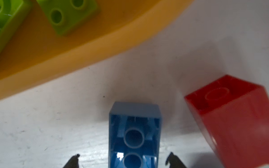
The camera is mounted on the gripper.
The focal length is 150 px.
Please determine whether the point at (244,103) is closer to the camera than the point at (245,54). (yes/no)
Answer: yes
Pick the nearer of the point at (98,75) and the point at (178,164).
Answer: Weighing the point at (98,75) against the point at (178,164) for camera distance, the nearer is the point at (178,164).
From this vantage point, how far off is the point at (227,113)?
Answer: By my estimate, the point at (227,113) is 8.0cm from the camera.
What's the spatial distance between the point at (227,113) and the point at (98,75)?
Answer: As the crow flies, the point at (227,113) to the point at (98,75) is 8.2cm.
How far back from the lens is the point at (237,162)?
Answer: The estimated depth of the point at (237,162) from the camera is 8.6cm.
